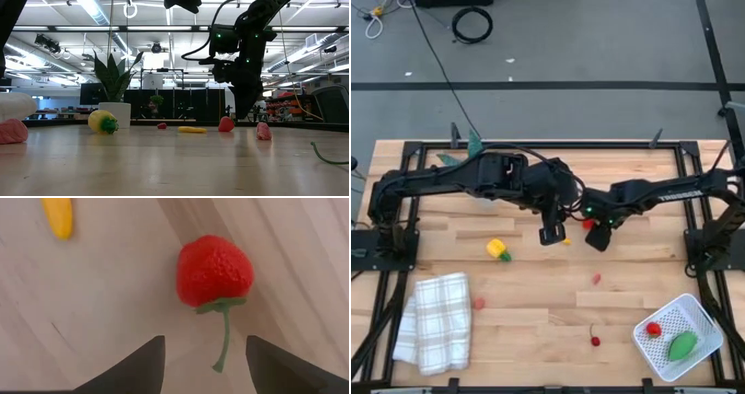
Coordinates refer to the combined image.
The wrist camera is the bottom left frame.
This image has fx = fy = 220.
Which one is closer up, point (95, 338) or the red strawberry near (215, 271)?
The red strawberry near (215, 271).
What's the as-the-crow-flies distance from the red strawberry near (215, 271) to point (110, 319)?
Roughly 7.9 centimetres.
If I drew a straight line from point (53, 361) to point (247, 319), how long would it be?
Roughly 13.2 centimetres.
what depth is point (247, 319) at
Roughly 13.8 centimetres.
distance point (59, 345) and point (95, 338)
Roughly 2.5 centimetres.
